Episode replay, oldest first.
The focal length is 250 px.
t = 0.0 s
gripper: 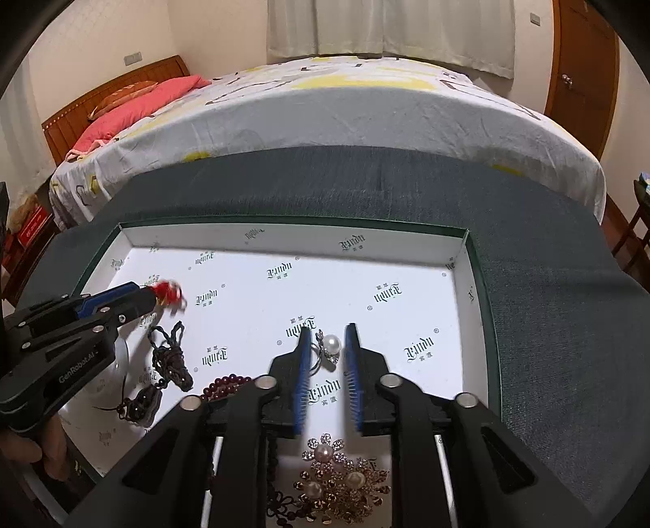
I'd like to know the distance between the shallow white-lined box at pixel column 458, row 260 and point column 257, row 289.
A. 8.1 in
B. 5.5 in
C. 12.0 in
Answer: B
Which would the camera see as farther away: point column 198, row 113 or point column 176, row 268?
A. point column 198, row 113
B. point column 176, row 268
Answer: A
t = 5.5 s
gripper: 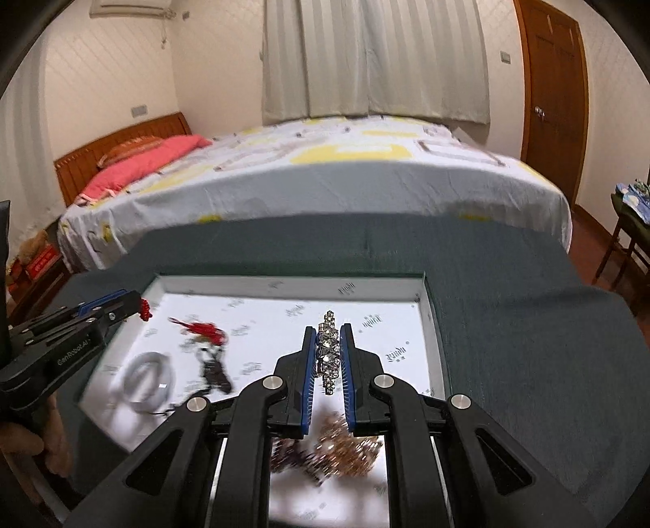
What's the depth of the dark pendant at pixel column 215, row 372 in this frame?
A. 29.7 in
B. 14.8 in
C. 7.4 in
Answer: C
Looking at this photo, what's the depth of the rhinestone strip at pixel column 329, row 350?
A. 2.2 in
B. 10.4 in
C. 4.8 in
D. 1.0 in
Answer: C
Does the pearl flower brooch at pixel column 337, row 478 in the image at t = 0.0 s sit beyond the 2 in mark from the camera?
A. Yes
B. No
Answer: A
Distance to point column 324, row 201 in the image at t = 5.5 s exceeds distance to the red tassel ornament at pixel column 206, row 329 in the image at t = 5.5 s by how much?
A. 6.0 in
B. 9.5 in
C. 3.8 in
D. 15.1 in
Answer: B
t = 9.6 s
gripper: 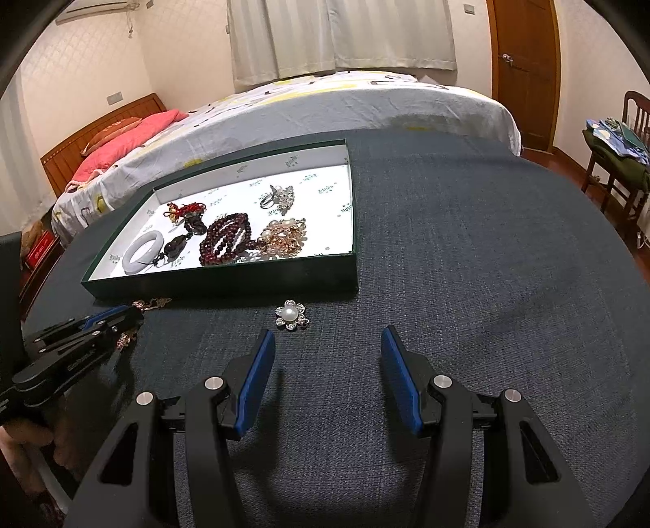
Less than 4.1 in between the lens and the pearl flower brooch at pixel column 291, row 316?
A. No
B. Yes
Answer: A
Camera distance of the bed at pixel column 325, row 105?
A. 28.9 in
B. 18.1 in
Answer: B
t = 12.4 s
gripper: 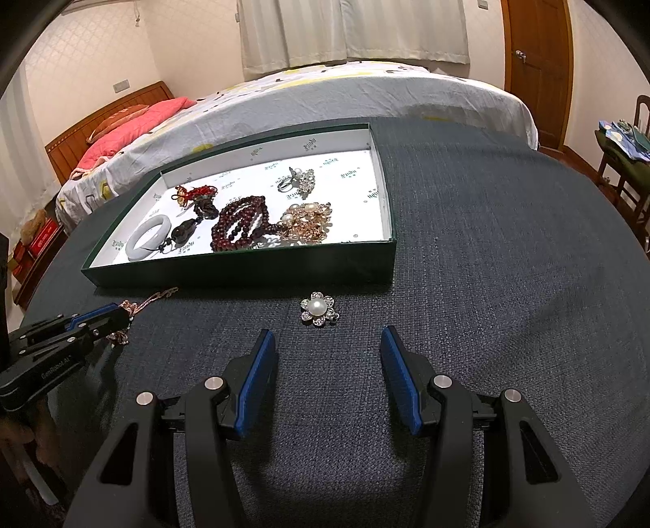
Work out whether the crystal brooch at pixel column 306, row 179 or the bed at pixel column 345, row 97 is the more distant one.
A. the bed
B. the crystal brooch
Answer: A
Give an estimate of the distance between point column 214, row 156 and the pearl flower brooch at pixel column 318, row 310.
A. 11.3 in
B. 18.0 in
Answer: A
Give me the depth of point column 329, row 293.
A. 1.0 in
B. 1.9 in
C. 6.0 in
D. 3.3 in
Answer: C
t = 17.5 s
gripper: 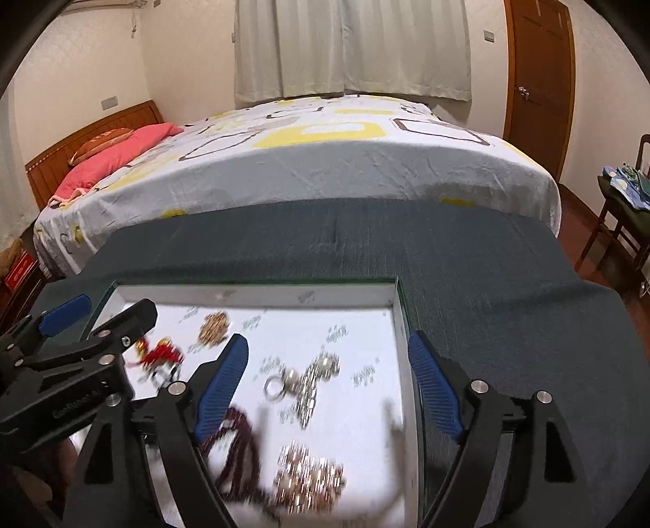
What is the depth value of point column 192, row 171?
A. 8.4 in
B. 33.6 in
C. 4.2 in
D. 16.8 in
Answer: D
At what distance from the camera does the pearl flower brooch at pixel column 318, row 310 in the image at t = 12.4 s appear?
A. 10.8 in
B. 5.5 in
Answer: B
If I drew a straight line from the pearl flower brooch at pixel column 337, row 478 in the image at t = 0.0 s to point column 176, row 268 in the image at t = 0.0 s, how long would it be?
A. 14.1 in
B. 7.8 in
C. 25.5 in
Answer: B
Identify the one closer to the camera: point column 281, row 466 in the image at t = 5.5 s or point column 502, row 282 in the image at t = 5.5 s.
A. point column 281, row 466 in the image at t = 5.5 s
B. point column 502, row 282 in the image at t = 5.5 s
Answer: A
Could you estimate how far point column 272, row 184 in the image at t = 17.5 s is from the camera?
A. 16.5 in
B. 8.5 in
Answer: A
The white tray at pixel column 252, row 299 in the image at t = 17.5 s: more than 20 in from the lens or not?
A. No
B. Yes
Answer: A
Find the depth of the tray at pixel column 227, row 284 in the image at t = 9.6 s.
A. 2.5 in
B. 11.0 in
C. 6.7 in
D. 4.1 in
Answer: C
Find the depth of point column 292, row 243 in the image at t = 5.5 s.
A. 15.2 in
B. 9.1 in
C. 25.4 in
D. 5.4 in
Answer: A
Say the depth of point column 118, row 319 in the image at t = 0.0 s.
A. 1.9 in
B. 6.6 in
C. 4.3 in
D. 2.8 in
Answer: C
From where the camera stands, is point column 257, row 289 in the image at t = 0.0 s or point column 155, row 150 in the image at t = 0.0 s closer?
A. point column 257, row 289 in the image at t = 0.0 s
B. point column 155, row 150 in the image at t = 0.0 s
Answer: A
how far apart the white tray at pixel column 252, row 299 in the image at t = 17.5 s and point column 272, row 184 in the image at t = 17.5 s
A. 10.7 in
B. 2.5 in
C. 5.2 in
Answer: A
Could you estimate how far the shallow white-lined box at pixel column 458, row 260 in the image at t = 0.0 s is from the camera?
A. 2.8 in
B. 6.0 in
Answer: B
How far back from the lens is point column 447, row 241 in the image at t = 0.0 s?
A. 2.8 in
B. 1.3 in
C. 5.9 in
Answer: C
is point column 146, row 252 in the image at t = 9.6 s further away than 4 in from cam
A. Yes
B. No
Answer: A
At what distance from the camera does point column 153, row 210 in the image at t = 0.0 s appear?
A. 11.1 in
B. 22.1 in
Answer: A
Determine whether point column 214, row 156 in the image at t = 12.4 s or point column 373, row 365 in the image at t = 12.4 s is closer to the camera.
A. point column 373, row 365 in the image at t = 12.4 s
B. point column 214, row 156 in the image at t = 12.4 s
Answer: A
